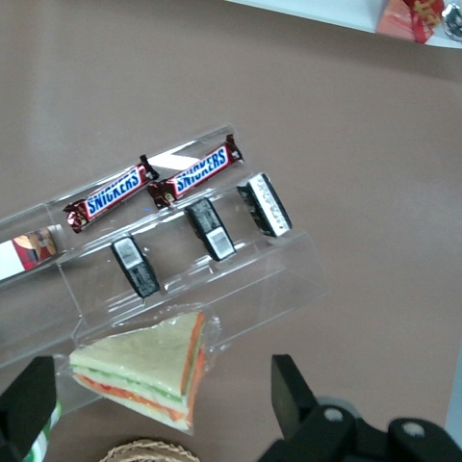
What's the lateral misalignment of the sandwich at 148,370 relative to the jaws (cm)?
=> 2.8 centimetres left
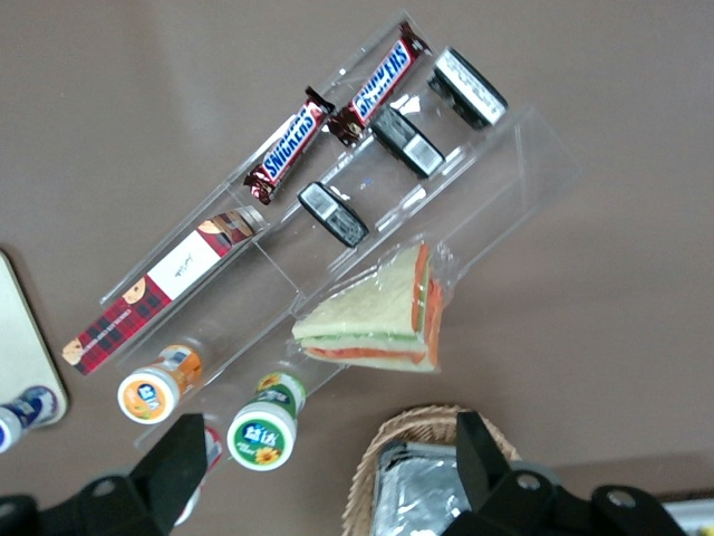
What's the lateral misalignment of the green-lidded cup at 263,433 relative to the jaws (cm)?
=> 7.2 centimetres left
